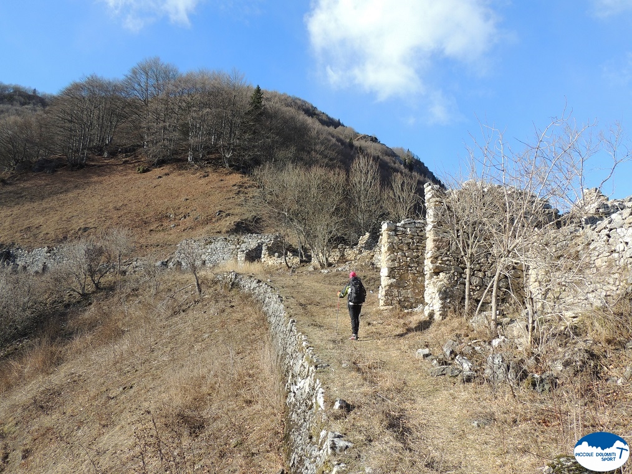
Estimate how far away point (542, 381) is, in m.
4.895
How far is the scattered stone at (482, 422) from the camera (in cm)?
453.5
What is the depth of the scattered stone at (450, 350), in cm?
667.8
